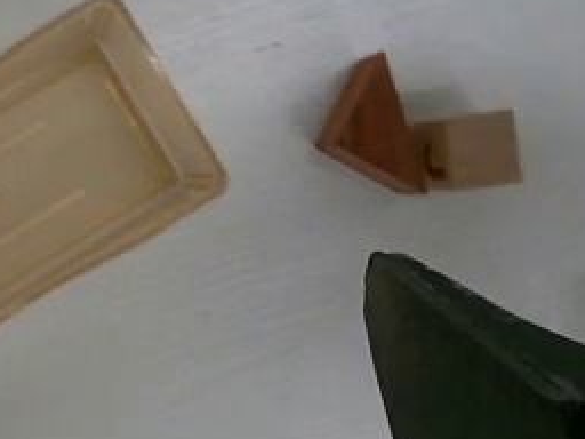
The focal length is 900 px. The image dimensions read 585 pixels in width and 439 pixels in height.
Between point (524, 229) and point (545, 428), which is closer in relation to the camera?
point (545, 428)

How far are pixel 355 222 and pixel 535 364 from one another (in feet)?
0.944

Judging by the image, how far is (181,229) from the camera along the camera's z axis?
1.207ft

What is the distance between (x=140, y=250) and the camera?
363 mm

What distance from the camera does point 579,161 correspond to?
0.415 metres

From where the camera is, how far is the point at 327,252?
38.5 centimetres

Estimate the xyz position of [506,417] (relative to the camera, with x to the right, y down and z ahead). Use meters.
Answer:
(0.022, 0.021, 0.102)

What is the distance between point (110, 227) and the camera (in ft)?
1.180

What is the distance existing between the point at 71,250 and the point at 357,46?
147 mm

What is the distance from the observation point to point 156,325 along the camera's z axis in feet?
1.201

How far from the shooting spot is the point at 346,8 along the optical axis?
0.384 meters

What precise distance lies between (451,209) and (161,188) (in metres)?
0.125

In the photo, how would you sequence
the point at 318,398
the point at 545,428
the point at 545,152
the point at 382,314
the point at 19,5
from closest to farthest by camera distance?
1. the point at 545,428
2. the point at 382,314
3. the point at 19,5
4. the point at 318,398
5. the point at 545,152

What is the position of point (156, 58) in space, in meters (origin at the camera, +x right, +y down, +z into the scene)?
(-0.056, -0.066, 0.363)

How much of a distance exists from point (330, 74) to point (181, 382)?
14.3cm

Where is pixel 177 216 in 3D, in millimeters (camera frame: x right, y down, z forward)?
(-48, -1, 367)

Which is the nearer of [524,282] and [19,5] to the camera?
[19,5]

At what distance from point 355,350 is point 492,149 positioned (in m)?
0.100

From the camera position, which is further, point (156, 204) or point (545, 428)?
point (156, 204)

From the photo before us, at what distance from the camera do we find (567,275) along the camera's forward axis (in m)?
0.416

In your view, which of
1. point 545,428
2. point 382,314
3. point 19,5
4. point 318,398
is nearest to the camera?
point 545,428

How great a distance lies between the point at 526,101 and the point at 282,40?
0.111m

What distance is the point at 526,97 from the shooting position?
408mm
